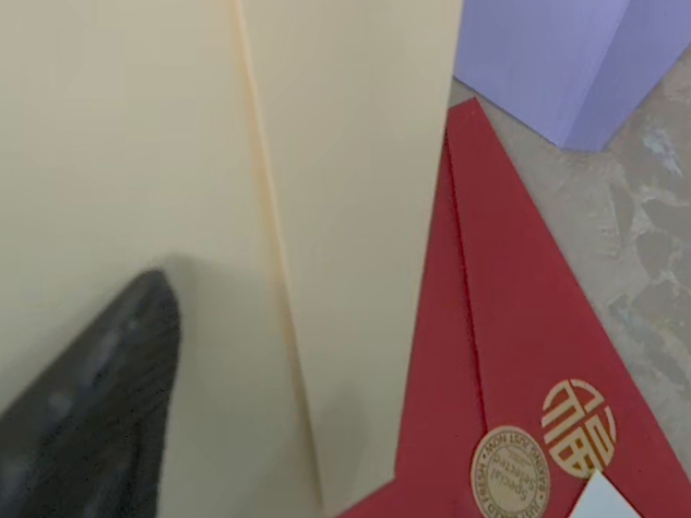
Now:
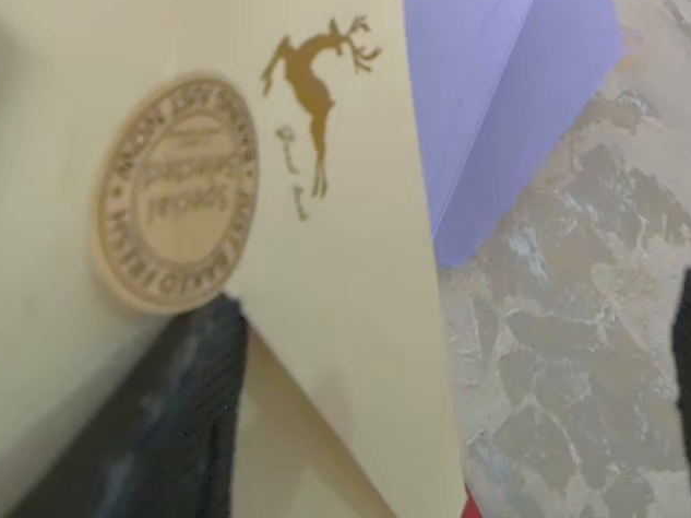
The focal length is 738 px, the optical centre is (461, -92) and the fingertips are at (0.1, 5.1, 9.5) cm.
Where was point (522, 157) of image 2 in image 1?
[650, 63]
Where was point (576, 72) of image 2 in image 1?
out of view
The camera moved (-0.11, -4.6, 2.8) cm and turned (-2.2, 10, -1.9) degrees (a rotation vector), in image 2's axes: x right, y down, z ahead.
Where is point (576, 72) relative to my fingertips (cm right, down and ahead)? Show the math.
Match in image 1: out of view, so can't triangulate
Estimated depth ≈ 34.6 cm
Right of the camera ≈ 5.4 cm
Down from the camera ≈ 7.2 cm
From the fingertips = (right, down, depth) - fingertips = (5.4, 7.2, 34.6) - (0.1, 5.1, 9.5) = (5.3, 2.1, 25.1) cm
Is that point where the fingertips would close? no
